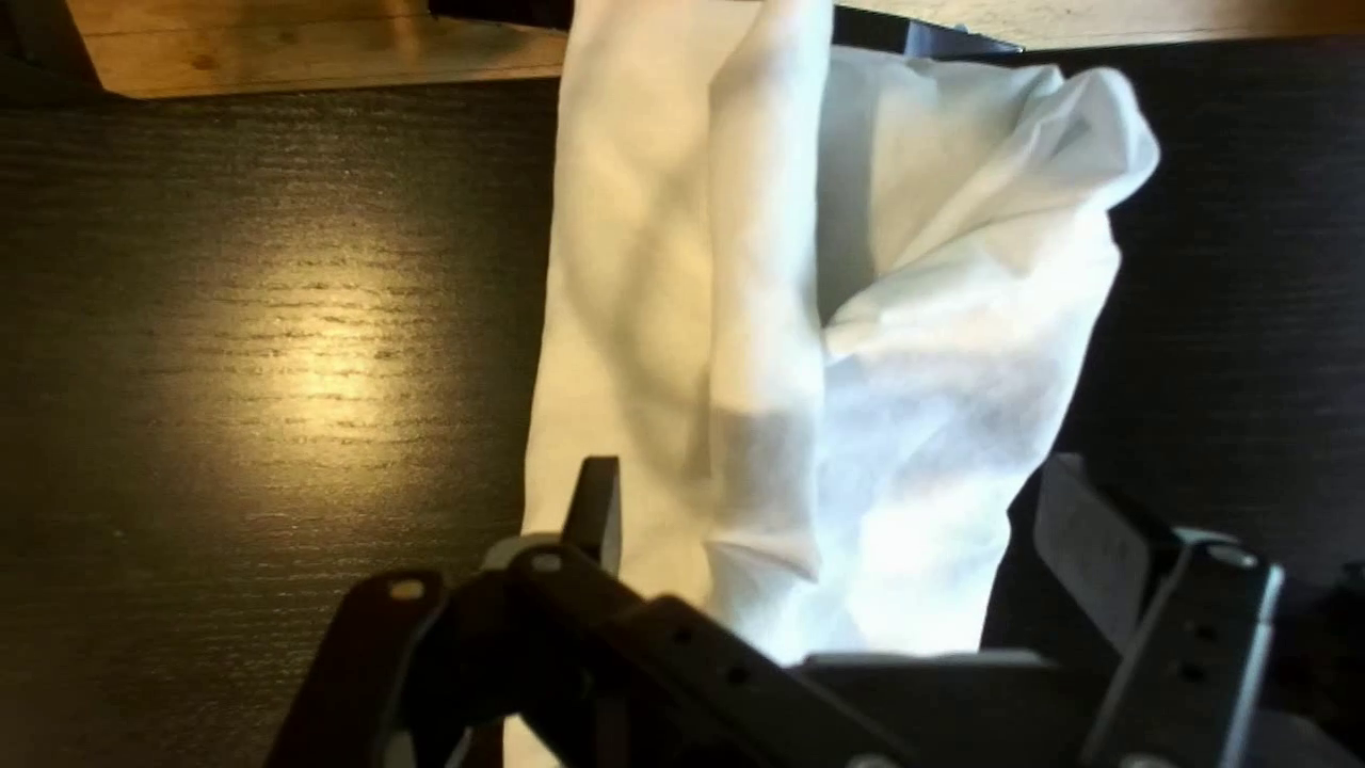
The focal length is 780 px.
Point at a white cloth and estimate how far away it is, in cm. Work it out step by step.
Pixel: (836, 254)
Endpoints: (549, 267), (1069, 397)
Span in pixels = sqrt((1069 - 549)^2 + (397 - 267)^2) = 536 px
Physical span ≈ 15.0 cm
Distance = focal length * physical span / span in pixels = 780 * 15.0 / 536 = 21.8 cm
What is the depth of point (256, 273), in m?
0.244
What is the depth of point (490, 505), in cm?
25.6
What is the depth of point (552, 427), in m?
0.245
